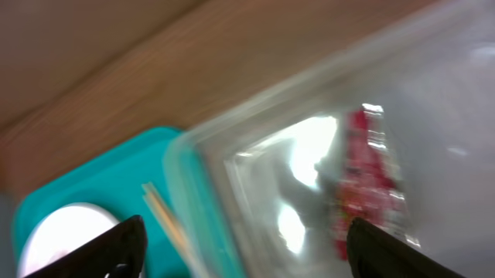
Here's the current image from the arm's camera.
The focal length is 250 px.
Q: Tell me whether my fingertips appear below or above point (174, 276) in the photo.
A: In the photo, the fingertips are above point (174, 276).
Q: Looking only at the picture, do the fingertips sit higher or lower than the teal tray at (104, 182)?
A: In the picture, the fingertips appear lower than the teal tray at (104, 182).
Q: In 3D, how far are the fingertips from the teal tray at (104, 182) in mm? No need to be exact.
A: Distance is 301 mm.
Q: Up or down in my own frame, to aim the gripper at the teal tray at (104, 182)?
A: Go down.
